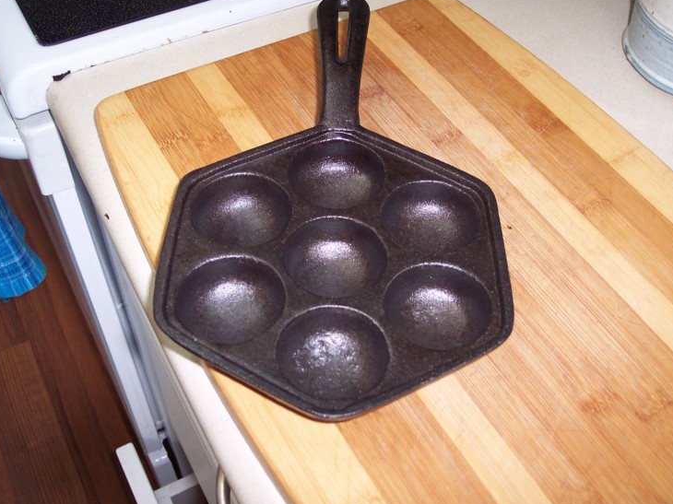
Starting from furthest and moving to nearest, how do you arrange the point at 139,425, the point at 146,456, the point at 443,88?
1. the point at 146,456
2. the point at 139,425
3. the point at 443,88

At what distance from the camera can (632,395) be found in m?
0.53

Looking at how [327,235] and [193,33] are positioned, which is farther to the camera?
[193,33]

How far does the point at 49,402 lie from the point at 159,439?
40 cm

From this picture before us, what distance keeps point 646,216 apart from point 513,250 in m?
0.13

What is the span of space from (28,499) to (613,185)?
1167 mm

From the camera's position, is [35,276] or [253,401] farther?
[35,276]

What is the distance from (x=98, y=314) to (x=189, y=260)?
1.34ft

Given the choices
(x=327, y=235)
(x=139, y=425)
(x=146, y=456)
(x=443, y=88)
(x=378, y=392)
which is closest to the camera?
(x=378, y=392)

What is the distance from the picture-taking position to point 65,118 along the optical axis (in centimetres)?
67

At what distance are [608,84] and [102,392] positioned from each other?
1.12m

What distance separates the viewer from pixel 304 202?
0.59 m

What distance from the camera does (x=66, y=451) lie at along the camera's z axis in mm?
1355

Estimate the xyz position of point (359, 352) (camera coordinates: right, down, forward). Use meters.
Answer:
(0.02, 0.08, 0.55)

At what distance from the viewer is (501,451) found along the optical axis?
495mm

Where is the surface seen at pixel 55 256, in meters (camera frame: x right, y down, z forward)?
(-0.65, 0.01, 1.62)

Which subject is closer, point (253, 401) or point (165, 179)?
point (253, 401)

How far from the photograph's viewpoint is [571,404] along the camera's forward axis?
520 mm

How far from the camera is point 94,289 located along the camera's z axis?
86 cm

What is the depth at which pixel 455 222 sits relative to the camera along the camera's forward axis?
609 mm

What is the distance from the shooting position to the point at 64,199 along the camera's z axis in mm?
764

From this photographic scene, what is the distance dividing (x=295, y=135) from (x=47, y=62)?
0.27m

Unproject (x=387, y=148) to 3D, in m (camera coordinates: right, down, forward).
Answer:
(0.04, -0.09, 0.62)
